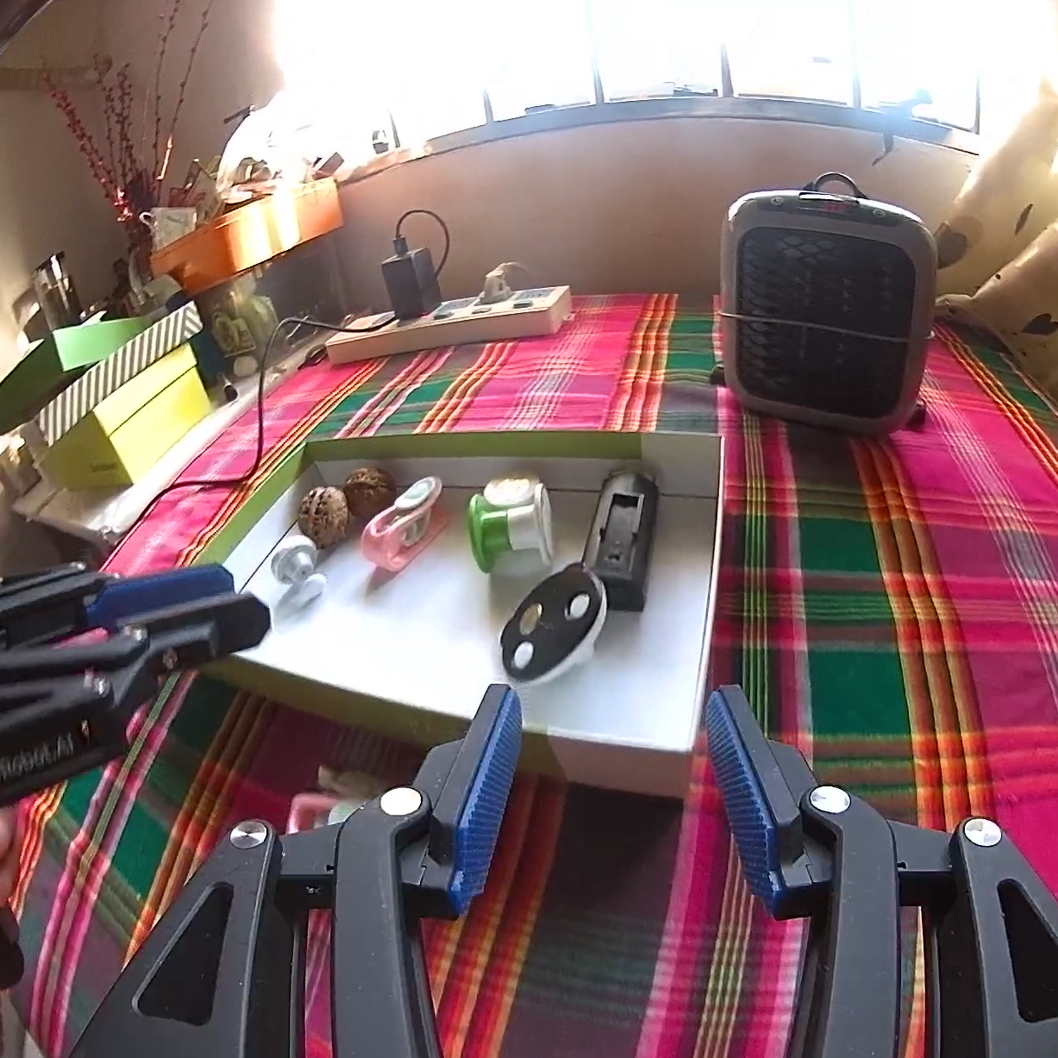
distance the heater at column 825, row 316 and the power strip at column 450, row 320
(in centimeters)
Roughly 33.8 centimeters
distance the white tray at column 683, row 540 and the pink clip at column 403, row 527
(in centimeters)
Roughly 12.4 centimeters
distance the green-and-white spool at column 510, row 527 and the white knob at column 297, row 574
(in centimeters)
Roughly 11.2 centimeters
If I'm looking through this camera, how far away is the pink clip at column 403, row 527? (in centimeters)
Roughly 22.4 centimeters
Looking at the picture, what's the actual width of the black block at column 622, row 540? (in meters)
Roughly 0.025 meters
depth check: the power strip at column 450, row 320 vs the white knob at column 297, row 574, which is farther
The power strip
